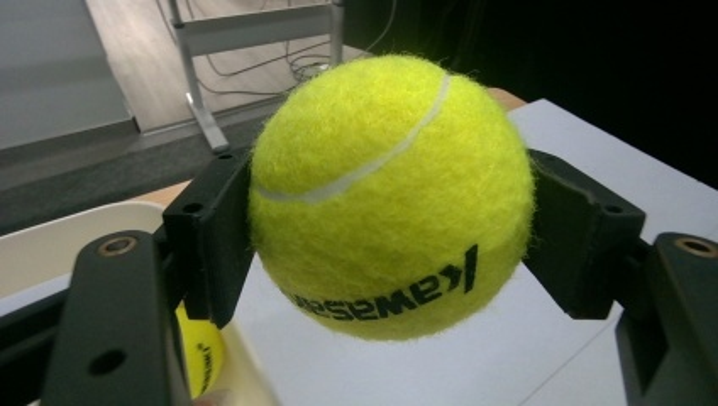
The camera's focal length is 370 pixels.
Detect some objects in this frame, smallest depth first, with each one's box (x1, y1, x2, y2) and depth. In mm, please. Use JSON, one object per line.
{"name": "white plastic container", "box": [0, 201, 278, 406], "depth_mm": 194}
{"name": "black cable", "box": [450, 0, 488, 69], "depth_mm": 1451}
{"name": "grey metal stand", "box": [169, 0, 344, 152], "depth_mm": 1563}
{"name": "black cable", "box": [422, 0, 462, 58], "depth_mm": 1723}
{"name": "black cable", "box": [156, 0, 396, 96], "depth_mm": 2156}

